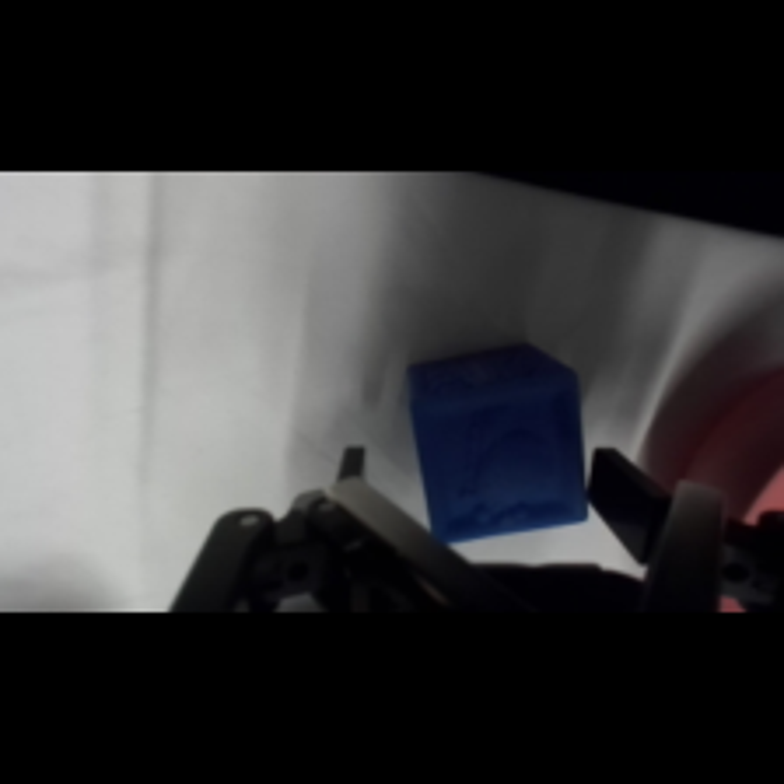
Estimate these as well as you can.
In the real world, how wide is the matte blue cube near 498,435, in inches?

Roughly 2.1in.

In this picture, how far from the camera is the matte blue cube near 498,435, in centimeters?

Roughly 14.4cm.

